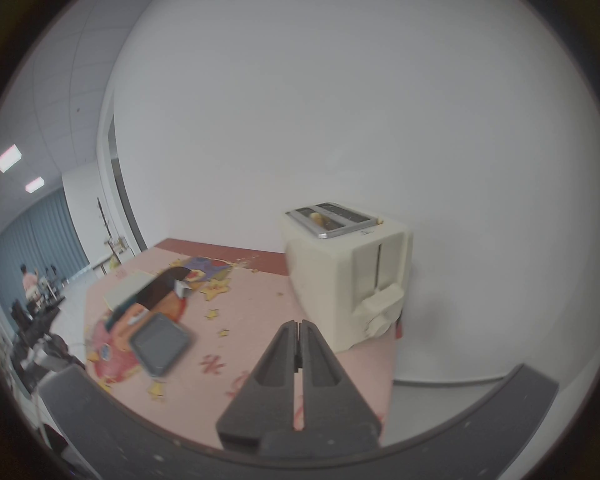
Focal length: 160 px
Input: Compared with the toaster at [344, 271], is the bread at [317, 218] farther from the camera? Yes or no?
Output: yes
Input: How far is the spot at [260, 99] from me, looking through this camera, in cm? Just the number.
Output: 30.0
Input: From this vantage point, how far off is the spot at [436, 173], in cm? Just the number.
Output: 22.8
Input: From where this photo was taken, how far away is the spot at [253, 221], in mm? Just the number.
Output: 473
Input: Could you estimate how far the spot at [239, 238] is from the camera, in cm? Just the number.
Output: 53.7
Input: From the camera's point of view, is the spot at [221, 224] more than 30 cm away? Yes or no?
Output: yes
